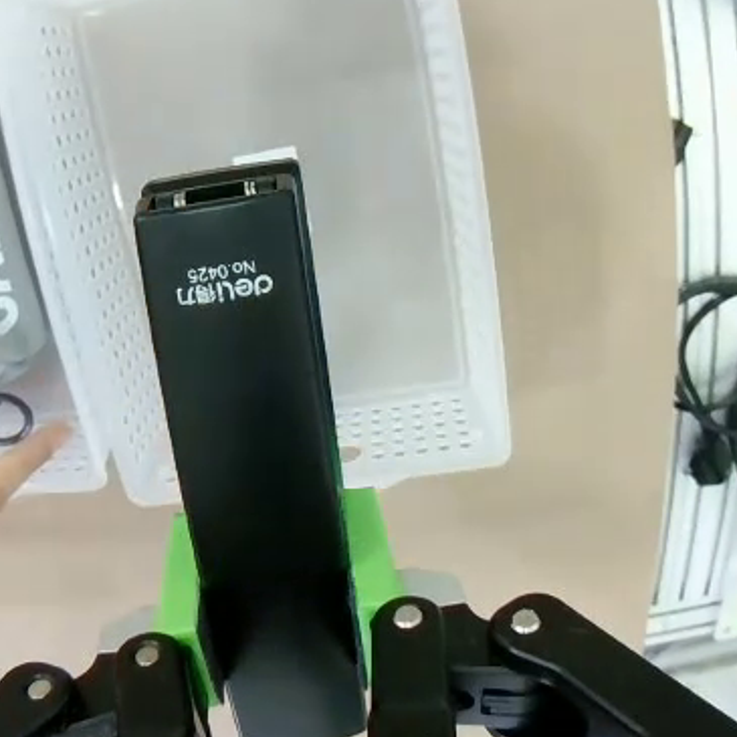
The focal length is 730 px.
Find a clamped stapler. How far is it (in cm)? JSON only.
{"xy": [243, 429], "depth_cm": 12.0}
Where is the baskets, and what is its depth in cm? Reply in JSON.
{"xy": [420, 429], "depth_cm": 40.8}
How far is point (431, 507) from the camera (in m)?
0.469
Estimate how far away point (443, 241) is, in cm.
40.3
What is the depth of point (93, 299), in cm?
38.5
